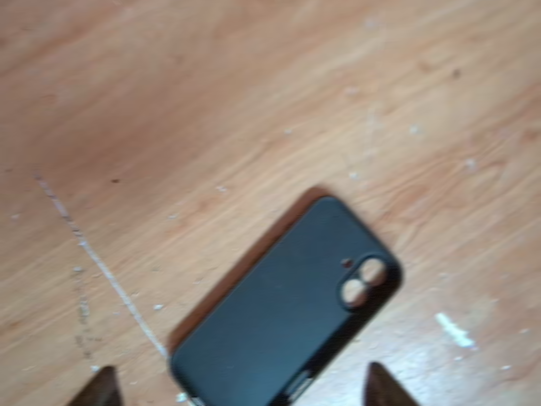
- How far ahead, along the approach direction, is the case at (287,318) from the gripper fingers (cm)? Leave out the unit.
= 9.6
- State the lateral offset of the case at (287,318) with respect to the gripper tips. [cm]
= 3.6 right
